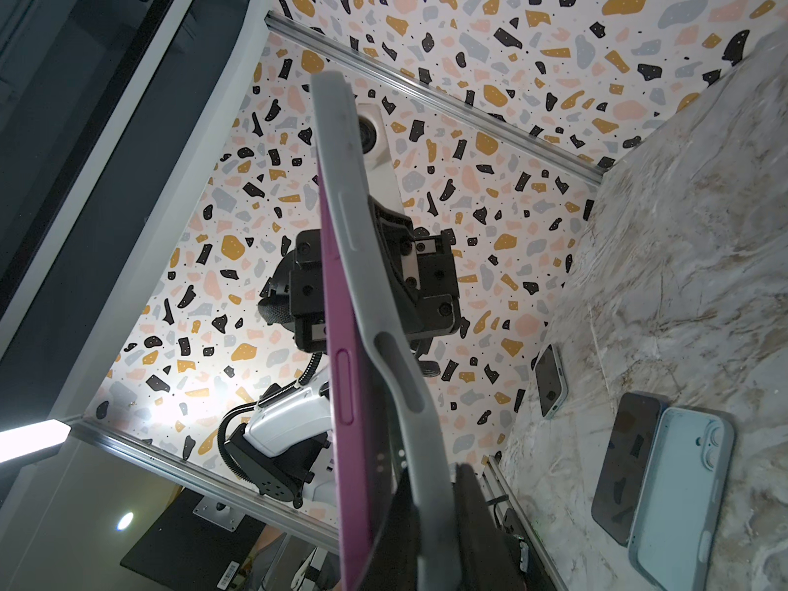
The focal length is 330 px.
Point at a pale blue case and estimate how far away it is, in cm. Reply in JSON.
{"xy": [686, 471], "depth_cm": 30.6}
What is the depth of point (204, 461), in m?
0.780
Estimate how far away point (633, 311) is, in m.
0.487
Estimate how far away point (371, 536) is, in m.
0.080
